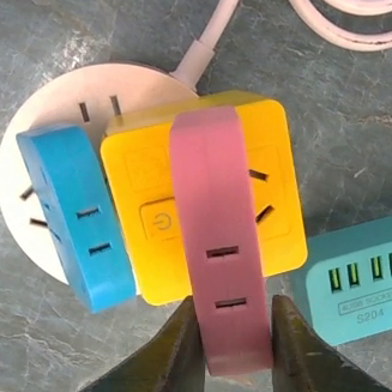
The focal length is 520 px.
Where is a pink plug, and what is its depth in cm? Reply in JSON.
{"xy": [221, 229], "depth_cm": 11.7}
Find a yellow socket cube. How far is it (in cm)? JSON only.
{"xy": [140, 211], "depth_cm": 16.3}
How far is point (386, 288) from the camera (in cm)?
25.9
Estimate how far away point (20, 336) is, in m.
0.26
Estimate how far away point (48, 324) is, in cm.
26.3
